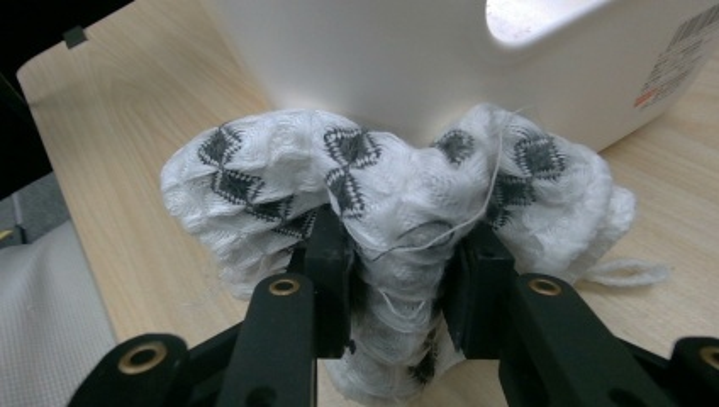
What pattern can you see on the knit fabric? It has dark grey or black diamond-like shapes on white.
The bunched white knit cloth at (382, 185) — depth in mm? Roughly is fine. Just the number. 74
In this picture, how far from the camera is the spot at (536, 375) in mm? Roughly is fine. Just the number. 63
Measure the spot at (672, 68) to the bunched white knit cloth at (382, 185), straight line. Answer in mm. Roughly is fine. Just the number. 113
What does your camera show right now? My black gripper is pinching a bunched white knit item with dark markings above a light wood-look surface, with a white plastic container behind it.
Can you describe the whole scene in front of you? A bunched piece of white knit fabric with dark shapes and some loose threads is held between two black gripper fingers. Beneath it is a pale wood-grain tabletop, and a white plastic container with a printed label stands just behind. Off the table's edge on the left, there is a light grey textured surface and a dark area.
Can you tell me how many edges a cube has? A cube has 12 edges.
